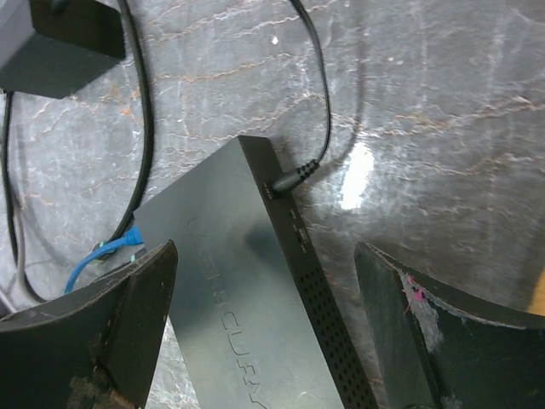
Estimate how much forward motion is left before the fingertips draw level with the small black adapter box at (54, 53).
(a) 56.7 centimetres
(b) 28.2 centimetres
(c) 14.0 centimetres
(c)
How far is the small black adapter box laterally from where the fingertips are?
(a) right: 14.2 centimetres
(b) left: 14.2 centimetres
(b)
